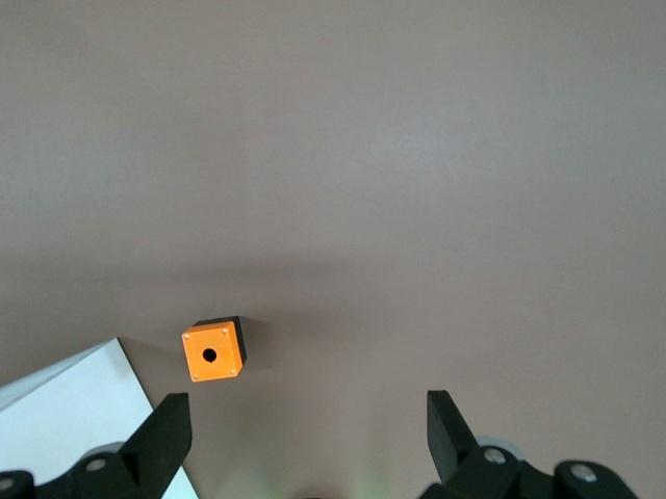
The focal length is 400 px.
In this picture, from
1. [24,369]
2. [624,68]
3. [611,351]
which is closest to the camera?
[624,68]

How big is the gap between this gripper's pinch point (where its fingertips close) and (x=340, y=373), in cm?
52.2

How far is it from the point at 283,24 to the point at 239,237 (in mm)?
325

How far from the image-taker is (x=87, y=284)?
2.164 feet

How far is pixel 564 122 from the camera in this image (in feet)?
1.943

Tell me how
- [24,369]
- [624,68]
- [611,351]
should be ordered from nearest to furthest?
[624,68]
[611,351]
[24,369]

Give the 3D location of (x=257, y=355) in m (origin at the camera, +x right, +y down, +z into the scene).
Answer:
(-0.129, 0.172, 0.667)

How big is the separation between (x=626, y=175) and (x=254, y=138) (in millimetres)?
565

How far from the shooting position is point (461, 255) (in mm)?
628

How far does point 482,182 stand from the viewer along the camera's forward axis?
24.03 inches

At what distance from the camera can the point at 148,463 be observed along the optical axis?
0.117 meters

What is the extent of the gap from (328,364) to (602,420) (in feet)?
1.515

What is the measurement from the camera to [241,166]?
0.622m

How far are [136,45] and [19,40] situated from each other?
180 millimetres

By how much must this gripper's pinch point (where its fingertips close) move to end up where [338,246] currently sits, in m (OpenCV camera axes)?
(0.016, -0.066, 0.471)

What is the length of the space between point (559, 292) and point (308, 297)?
39.7 centimetres

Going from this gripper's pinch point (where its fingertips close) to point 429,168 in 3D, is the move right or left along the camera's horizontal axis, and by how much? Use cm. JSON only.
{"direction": "right", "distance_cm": 15.3}

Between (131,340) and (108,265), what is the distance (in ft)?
0.429

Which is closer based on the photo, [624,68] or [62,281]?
[624,68]

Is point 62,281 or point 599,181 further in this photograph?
point 62,281

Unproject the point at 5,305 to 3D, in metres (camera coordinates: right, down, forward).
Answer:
(-0.553, 0.091, 0.669)

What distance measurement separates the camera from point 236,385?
2.218ft

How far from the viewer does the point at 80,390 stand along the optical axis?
0.545 m

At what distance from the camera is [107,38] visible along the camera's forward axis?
0.602m

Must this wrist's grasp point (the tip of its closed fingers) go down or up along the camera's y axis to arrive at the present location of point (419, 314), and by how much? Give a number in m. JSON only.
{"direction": "down", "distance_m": 0.042}

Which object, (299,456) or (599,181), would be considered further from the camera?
(299,456)

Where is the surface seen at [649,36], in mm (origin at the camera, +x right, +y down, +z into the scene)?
(448, -306, 570)
